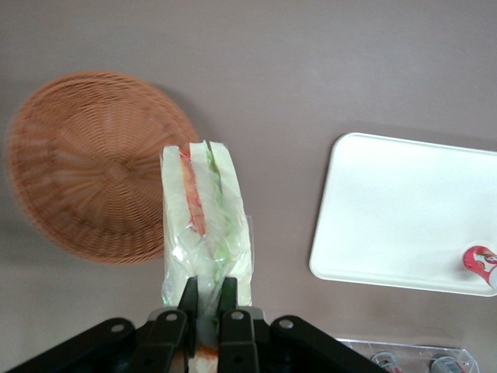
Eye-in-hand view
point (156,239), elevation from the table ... 40 mm
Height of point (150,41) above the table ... 0 mm
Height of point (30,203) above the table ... 47 mm
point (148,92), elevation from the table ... 52 mm
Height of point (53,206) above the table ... 26 mm
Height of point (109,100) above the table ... 16 mm
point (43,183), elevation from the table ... 23 mm
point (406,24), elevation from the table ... 0 mm
